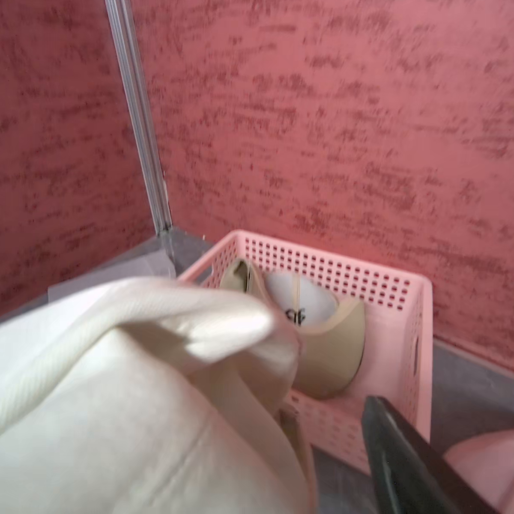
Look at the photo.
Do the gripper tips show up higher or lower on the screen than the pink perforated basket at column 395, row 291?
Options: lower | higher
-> lower
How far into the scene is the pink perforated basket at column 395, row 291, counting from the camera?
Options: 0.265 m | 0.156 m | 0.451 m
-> 0.451 m
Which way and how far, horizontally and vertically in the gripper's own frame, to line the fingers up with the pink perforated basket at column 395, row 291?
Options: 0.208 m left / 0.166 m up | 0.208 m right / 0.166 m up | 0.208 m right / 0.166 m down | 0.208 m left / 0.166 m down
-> 0.208 m right / 0.166 m down
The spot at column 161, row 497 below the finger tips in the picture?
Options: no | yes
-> yes
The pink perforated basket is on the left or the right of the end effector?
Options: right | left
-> right
